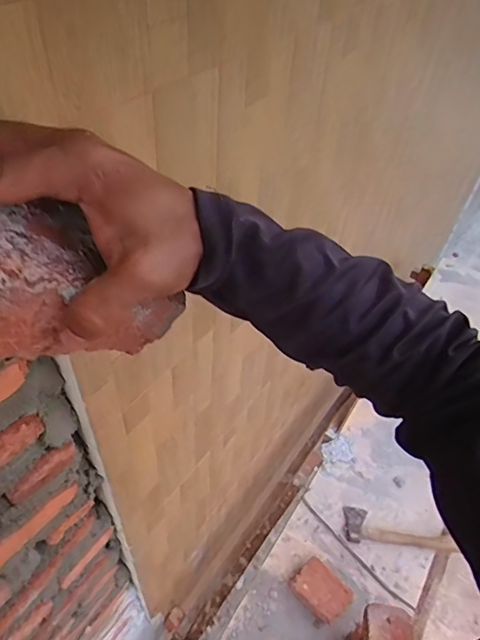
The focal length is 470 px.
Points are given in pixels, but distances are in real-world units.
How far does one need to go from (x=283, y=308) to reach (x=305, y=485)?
54.80 inches

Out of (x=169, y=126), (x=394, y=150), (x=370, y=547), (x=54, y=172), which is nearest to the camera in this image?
(x=54, y=172)

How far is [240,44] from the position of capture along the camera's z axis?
1.626ft

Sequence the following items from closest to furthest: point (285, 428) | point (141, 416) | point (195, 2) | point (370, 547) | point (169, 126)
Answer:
point (195, 2) → point (169, 126) → point (141, 416) → point (370, 547) → point (285, 428)

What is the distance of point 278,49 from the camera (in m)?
0.558

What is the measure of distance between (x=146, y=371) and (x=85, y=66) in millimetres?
404

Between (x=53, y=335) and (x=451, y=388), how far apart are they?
0.241 metres

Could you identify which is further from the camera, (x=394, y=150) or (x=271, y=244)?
(x=394, y=150)

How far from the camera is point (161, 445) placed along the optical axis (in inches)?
31.75

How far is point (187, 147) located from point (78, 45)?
6.45 inches

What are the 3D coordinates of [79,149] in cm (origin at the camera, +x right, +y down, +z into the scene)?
(-7.5, -7.9, 22.0)

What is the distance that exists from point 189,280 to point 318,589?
125.0 centimetres

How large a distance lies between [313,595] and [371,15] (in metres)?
1.299

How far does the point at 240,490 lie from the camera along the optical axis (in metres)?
1.412

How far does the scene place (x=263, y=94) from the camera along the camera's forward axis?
1.868 feet

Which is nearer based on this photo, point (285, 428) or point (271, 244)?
point (271, 244)

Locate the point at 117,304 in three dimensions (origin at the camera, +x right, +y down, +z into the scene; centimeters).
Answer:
(-5.6, -0.7, 21.7)

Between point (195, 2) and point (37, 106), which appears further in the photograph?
point (195, 2)

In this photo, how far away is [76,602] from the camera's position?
84.5 cm

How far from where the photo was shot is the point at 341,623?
1205 mm

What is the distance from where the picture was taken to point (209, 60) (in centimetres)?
46.6

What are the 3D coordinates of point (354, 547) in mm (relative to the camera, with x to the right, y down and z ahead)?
(332, 658, 1359)

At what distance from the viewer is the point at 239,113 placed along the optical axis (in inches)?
21.58
